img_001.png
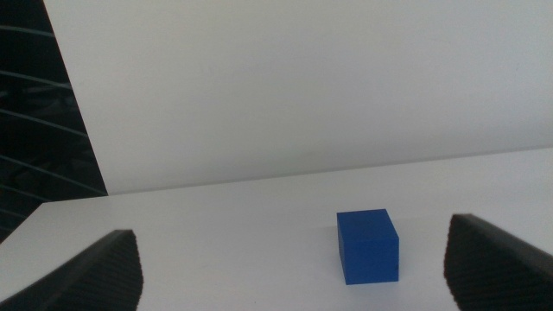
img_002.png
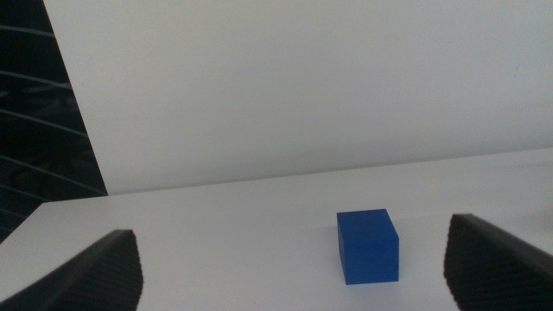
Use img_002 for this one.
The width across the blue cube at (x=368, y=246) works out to 2.1 in.
